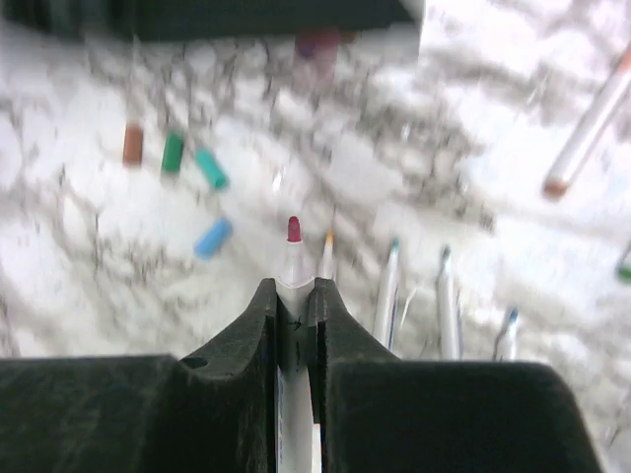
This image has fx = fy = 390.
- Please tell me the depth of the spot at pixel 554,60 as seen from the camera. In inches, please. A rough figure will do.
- 10 inches
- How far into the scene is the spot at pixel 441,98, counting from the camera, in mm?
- 273 millimetres
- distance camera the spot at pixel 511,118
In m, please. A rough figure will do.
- 0.26 metres
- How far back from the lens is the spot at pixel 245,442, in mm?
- 62 millimetres
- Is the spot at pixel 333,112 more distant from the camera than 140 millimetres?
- yes
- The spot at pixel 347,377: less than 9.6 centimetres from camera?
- yes
